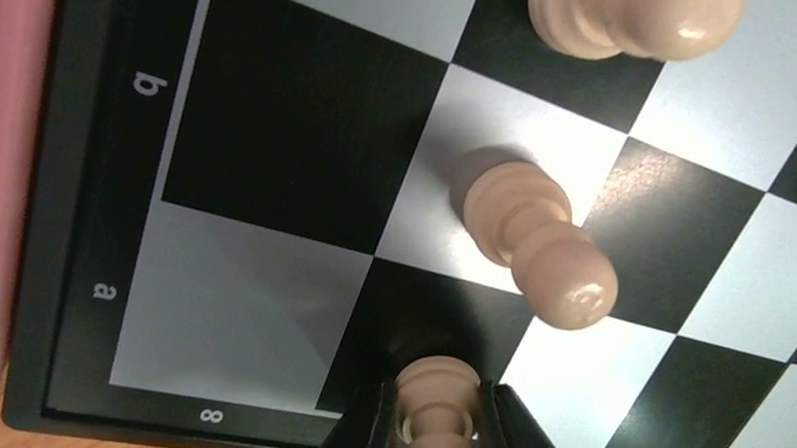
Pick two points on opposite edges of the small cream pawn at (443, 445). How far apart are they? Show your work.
Physical size ≈ 1.0 cm
Edges: (406, 446), (471, 445)
Size in the image = √((471 - 406)² + (446 - 445)²) = 65 px
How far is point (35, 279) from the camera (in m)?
0.076
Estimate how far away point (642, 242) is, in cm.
9.5
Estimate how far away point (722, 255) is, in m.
0.100
